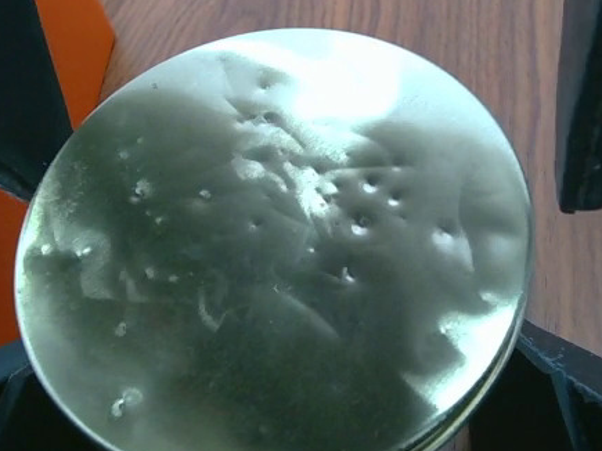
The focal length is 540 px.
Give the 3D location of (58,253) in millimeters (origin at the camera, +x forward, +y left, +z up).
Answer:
(86, 38, -4)

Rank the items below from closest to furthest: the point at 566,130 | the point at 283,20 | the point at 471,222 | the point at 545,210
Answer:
the point at 566,130, the point at 471,222, the point at 545,210, the point at 283,20

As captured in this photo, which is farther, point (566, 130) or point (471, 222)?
point (471, 222)

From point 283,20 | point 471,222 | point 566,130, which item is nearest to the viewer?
point 566,130

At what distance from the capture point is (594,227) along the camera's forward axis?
160mm

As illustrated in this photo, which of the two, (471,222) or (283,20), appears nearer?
(471,222)

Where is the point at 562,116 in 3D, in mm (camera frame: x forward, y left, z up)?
(64, -32, 13)

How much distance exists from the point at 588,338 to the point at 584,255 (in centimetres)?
2.6

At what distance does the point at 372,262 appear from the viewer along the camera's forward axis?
8.0 cm

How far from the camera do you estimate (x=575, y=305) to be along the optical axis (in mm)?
148

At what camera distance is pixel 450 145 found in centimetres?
8.8

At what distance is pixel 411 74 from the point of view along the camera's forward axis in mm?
96

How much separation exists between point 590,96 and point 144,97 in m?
0.077

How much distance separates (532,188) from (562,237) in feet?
0.065

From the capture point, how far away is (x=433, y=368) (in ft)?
0.235

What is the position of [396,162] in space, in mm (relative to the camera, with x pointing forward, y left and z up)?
(87, -16, 10)

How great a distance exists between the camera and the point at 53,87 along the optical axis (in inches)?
3.96

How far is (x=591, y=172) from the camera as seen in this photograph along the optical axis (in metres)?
0.060

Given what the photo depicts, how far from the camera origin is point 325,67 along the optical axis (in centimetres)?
9.9

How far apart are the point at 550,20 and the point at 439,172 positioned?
0.172m

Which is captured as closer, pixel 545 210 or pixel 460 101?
pixel 460 101
